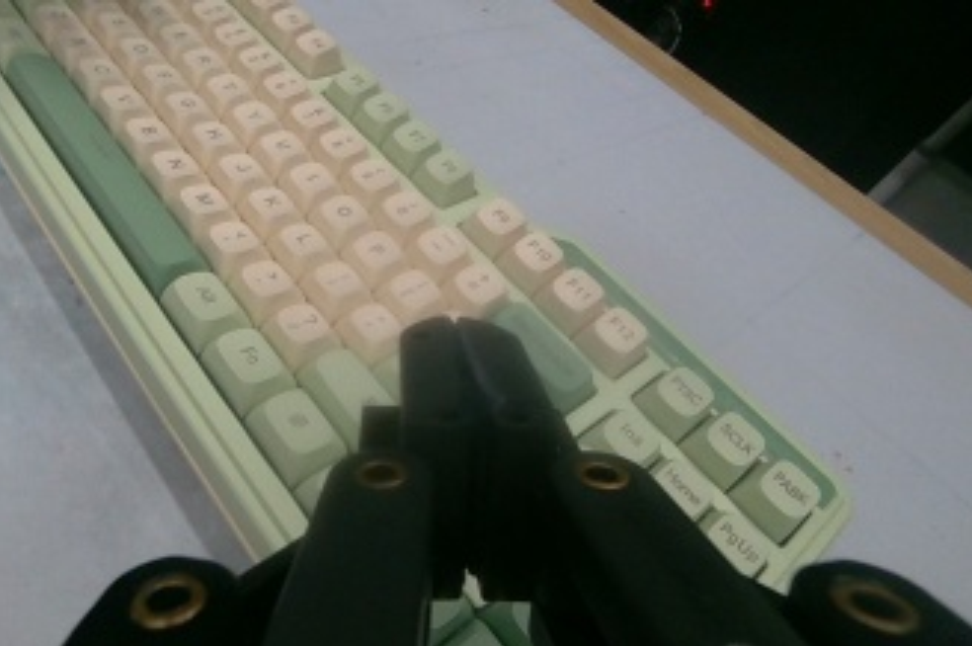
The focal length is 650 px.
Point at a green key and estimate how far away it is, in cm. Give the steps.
Location: (291, 431)
Edge pixels: (270, 399), (318, 470)
Apparent size = √((318 - 270)² + (470 - 399)²) = 86 px
Real size ≈ 2.2 cm
Distance from the camera = focal length · real size / apparent size = 650 · 2.2 / 86 = 16.6 cm
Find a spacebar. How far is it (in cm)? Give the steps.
Location: (146, 232)
Edge pixels: (77, 186), (123, 154)
Apparent size = √((123 - 77)² + (186 - 154)²) = 56 px
Real size ≈ 1.8 cm
Distance from the camera = focal length · real size / apparent size = 650 · 1.8 / 56 = 20.9 cm
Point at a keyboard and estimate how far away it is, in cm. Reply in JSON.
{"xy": [274, 223], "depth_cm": 20.5}
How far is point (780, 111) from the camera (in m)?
1.57
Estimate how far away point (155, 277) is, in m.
0.18
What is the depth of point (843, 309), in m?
0.32
